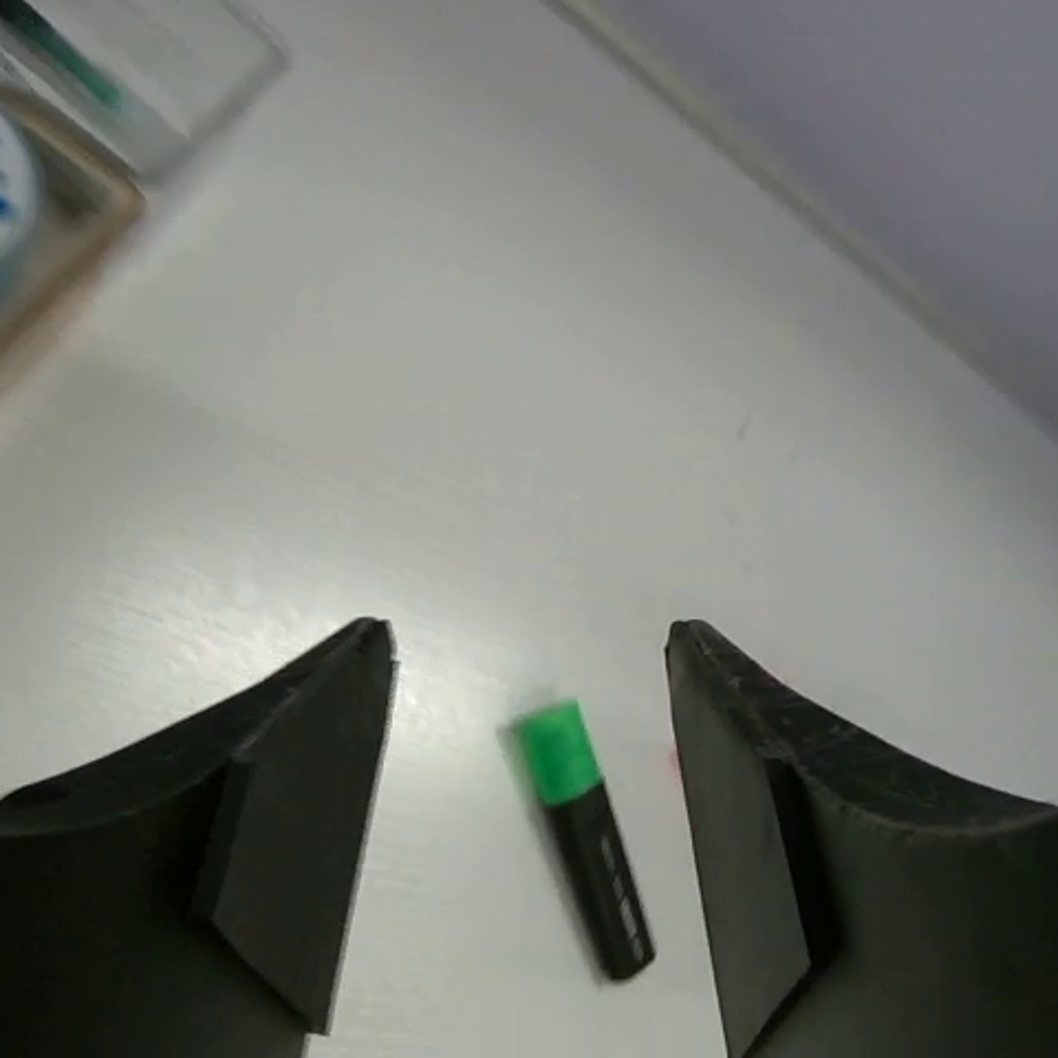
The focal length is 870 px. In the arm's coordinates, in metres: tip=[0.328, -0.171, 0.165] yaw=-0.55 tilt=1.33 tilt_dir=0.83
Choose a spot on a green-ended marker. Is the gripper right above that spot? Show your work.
Green-ended marker: at (574, 794)
Where the gripper would land: (231, 745)
Gap right in the picture: about 0.123 m
Gap up in the picture: about -0.009 m
Picture right, in the arm's axes = (cos(yaw), sin(yaw)) = (cos(-0.55), sin(-0.55)) = (0.853, -0.523)
Picture up, in the arm's axes = (-sin(yaw), cos(yaw)) = (0.523, 0.853)
Move = gap right * picture right + gap up * picture up = 0.123 * (0.853, -0.523) + (-0.009) * (0.523, 0.853) = (0.100, -0.072) m
New position = tip + move = (0.328, -0.171) + (0.100, -0.072) = (0.428, -0.243) m
Distance to move = sqrt(0.100^2 + (-0.072)^2) = 0.123 m
Lined up (within 0.02 m)? 0.123 >= 0.02, so no
